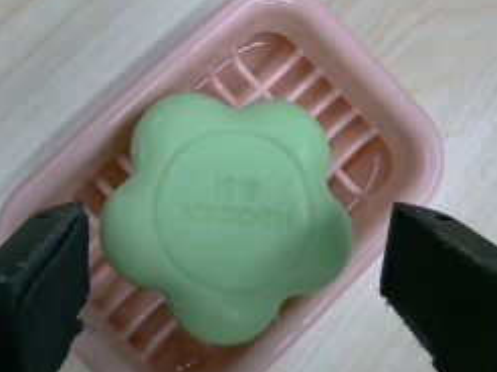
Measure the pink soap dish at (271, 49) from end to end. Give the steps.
Actual size ≈ 12.1 cm
Edge pixels: (78, 338), (377, 60)
Size in the image = √((377 - 78)² + (338 - 60)²) = 408 px
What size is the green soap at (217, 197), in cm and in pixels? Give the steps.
Actual size ≈ 6.0 cm
Edge pixels: (140, 120), (311, 291)
Size in the image = √((311 - 140)² + (291 - 120)²) = 242 px
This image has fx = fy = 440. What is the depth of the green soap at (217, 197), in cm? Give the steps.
Depth = focal length × actual size / size in the image = 440 × 6.0 / 242 = 10.9 cm
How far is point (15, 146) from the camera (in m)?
0.15
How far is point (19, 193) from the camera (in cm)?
12.1
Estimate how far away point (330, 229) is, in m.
0.11
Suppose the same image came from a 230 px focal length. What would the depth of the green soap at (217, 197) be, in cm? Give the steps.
Depth = focal length × actual size / size in the image = 230 × 6.0 / 242 = 5.7 cm
